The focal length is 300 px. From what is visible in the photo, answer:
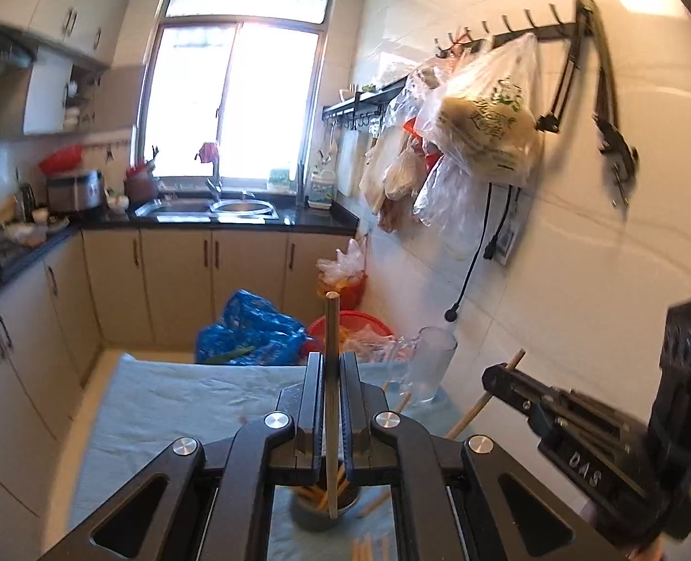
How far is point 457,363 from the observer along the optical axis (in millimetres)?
764

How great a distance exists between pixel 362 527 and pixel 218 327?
702 millimetres

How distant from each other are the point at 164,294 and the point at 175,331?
0.229 meters

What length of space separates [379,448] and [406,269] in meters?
0.997

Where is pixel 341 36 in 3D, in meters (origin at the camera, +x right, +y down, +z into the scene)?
(-0.004, -1.603, 1.484)

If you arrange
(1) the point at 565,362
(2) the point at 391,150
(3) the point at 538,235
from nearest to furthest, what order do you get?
(1) the point at 565,362, (3) the point at 538,235, (2) the point at 391,150

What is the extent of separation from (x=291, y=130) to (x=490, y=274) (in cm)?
161.8

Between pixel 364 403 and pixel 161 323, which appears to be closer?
pixel 364 403

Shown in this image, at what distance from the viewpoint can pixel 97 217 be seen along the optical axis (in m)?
1.109

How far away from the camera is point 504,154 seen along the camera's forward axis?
0.473 m

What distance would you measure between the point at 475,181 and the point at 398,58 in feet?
2.843

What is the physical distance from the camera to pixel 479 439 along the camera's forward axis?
66 millimetres

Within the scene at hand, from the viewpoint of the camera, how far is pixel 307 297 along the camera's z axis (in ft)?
5.157

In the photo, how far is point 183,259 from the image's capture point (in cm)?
128.1

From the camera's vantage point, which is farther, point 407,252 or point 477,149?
point 407,252

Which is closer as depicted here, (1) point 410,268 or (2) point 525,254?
(2) point 525,254

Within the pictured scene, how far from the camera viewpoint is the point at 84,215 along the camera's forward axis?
3.456 feet

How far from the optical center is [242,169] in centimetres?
176.2

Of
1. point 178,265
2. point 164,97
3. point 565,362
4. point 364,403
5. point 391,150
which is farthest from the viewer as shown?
point 164,97

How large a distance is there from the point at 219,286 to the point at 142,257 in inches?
16.76

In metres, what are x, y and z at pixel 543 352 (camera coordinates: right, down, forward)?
(0.410, 0.146, 0.505)

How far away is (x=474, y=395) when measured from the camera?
685mm

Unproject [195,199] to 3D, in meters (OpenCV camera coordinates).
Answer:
(-0.909, -0.502, 1.617)
